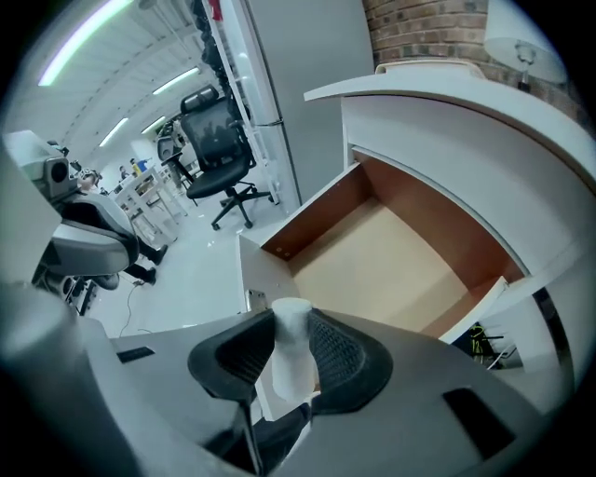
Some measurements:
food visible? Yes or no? No.
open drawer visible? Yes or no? Yes.
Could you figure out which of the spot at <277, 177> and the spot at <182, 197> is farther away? The spot at <182, 197>.
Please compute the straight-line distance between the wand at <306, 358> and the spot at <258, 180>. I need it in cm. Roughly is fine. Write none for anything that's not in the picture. none
